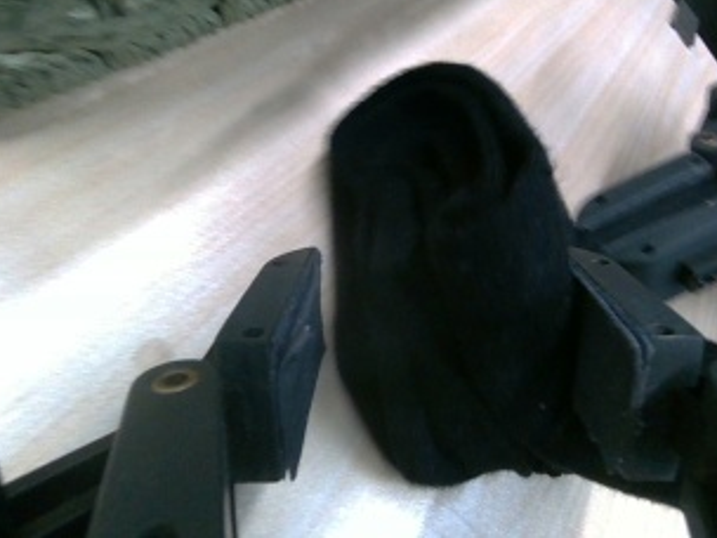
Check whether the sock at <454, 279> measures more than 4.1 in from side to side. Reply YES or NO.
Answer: NO
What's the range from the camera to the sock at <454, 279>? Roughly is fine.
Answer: Maybe 8 cm.
